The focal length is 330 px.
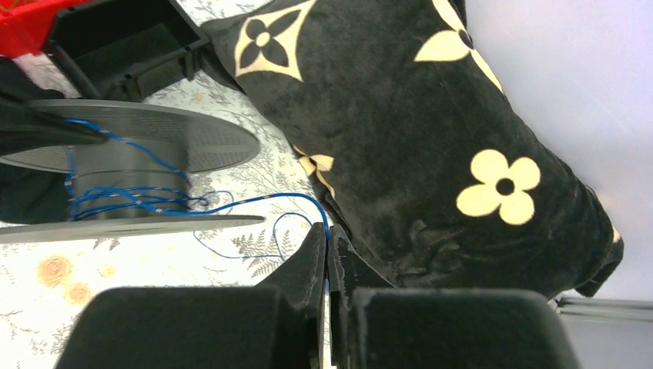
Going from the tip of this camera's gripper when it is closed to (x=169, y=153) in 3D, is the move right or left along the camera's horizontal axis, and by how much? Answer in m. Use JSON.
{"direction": "left", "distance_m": 0.115}

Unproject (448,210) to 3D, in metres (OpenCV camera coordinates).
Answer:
(0.147, 0.027, 0.410)

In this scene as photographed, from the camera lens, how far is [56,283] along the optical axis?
0.409 m

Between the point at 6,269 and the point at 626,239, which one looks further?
the point at 626,239

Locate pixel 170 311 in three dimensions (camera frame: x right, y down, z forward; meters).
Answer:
(-0.015, 0.012, 0.032)

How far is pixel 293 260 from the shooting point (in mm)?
98

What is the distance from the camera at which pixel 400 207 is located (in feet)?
1.419

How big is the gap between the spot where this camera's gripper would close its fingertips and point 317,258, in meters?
0.052

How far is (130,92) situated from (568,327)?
0.909 meters

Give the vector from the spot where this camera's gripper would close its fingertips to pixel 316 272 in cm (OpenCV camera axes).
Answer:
(-0.3, 0.4, -6.1)

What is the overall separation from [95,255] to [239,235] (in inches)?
7.24

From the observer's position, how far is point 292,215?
537 millimetres

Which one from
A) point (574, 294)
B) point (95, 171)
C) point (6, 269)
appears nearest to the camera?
point (95, 171)

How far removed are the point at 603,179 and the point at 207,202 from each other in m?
0.612

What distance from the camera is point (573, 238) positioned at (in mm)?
422

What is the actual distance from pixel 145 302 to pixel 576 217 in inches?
20.27

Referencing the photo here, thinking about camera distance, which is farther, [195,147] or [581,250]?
[581,250]

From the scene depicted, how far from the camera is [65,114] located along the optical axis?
185 mm

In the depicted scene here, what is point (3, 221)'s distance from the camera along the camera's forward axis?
38.8 cm

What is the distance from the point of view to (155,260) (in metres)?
0.453

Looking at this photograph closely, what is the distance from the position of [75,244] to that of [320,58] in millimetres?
396

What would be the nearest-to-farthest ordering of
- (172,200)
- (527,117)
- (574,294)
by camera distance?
(172,200) < (527,117) < (574,294)

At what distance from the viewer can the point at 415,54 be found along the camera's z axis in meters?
0.399

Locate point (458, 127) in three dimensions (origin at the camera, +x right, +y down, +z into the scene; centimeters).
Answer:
(15.4, -7.2, 39.7)

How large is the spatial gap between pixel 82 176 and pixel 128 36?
0.406 meters

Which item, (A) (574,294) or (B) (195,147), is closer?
(B) (195,147)

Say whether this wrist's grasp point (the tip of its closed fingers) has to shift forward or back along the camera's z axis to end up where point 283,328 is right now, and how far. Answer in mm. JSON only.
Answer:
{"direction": "back", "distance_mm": 111}
